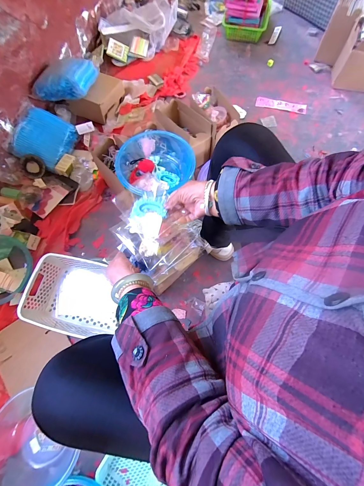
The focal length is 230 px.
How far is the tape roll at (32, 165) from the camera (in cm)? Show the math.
Edge pixels: (21, 167), (45, 167)
Physical span ≈ 9.3 cm
Span in the image = 45 − 21 = 24 px
Depth = focal length × physical span / span in the image = 230 × 9.3 / 24 = 89.1 cm
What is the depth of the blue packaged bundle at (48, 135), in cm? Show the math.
Edge pixels: (16, 126), (70, 153)
Physical span ≈ 24.8 cm
Span in the image = √((70 − 16)² + (153 − 126)²) = 60 px
Depth = focal length × physical span / span in the image = 230 × 24.8 / 60 = 95.1 cm
